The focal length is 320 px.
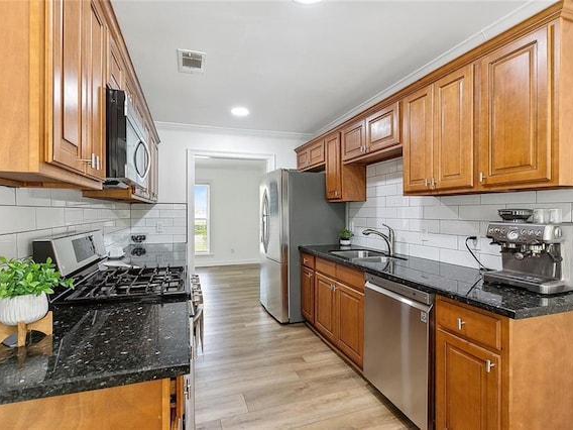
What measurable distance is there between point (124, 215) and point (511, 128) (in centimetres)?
374

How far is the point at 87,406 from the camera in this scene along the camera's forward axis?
0.90 metres

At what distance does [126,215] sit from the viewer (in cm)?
380

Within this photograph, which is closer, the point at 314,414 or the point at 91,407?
the point at 91,407

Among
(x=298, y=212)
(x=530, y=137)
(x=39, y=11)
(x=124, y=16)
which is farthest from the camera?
(x=298, y=212)

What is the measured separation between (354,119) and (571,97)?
5.79 feet

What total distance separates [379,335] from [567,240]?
3.97 feet

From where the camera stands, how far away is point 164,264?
2630 mm

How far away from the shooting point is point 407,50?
227 cm

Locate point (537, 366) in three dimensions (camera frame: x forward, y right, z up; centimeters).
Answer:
(143, 114, -69)

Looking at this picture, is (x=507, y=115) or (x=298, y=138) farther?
(x=298, y=138)

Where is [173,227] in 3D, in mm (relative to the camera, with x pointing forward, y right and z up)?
(4099, -1469, -163)

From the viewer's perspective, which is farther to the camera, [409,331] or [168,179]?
[168,179]

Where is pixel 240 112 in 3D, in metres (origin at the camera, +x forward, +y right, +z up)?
(3.59, -0.52, 1.16)

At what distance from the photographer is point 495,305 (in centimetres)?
142

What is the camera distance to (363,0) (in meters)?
1.72

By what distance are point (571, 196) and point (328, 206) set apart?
91.7 inches

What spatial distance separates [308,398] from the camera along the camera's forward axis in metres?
2.27

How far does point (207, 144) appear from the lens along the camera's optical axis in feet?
13.9

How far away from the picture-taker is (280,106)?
342 centimetres

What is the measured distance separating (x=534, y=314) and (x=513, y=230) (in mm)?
457

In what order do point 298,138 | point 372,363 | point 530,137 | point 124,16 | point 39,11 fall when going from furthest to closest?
point 298,138
point 372,363
point 124,16
point 530,137
point 39,11

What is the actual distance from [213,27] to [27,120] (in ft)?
4.90
